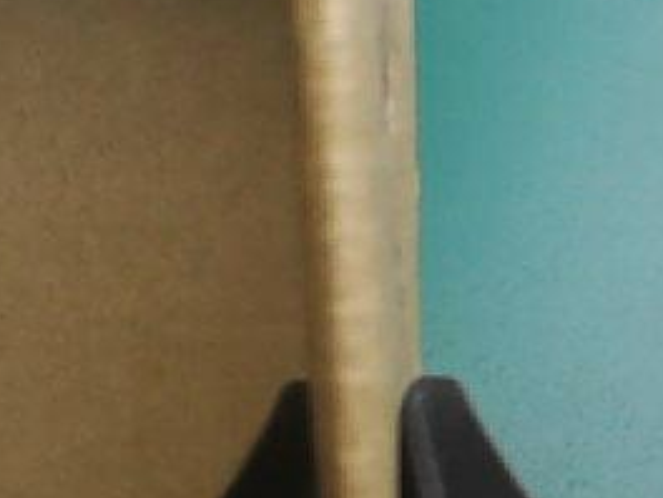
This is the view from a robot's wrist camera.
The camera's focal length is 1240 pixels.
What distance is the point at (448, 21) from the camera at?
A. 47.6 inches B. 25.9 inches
B

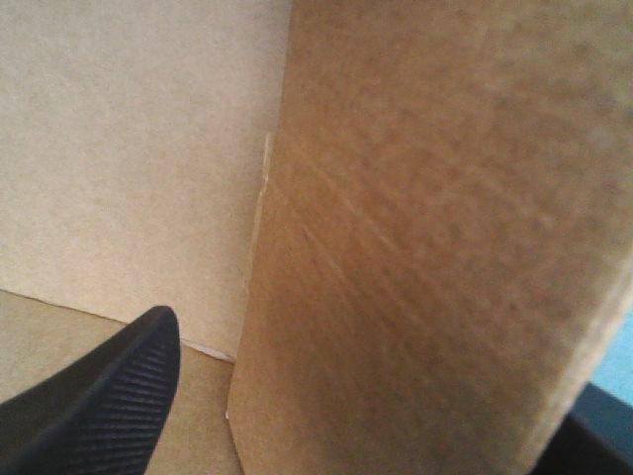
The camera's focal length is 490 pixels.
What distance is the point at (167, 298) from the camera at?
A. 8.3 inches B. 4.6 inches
A

